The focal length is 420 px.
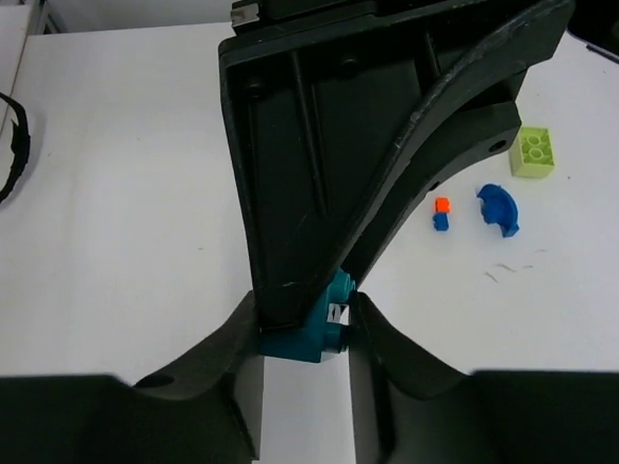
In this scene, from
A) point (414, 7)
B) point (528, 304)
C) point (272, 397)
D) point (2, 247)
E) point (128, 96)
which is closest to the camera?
point (414, 7)

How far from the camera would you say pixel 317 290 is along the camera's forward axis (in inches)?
4.67

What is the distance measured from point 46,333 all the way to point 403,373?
14.12 inches

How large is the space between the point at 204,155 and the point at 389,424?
0.393 meters

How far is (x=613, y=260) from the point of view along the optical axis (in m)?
0.373

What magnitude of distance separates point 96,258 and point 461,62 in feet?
1.171

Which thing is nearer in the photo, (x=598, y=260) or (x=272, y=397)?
(x=272, y=397)

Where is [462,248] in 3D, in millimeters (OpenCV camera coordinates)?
(139, 15, 378)

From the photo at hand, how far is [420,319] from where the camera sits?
348 millimetres

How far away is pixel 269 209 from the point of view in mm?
124

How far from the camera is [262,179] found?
12.6 cm

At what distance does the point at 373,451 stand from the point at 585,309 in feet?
1.153

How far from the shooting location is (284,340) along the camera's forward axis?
0.126 meters

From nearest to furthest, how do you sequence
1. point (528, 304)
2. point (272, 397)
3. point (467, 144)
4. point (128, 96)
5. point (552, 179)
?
point (467, 144) → point (272, 397) → point (528, 304) → point (552, 179) → point (128, 96)

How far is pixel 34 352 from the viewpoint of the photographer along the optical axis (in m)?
0.335

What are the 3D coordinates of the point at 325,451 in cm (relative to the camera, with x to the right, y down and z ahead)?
(1.2, 16.2, 30.3)

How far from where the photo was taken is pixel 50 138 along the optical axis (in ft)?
1.429

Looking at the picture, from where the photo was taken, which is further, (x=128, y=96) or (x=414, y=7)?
(x=128, y=96)

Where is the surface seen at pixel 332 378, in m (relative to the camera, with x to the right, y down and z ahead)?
(0.018, 0.115, 0.326)

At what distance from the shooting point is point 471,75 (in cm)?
11.6

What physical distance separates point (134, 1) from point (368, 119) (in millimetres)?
585
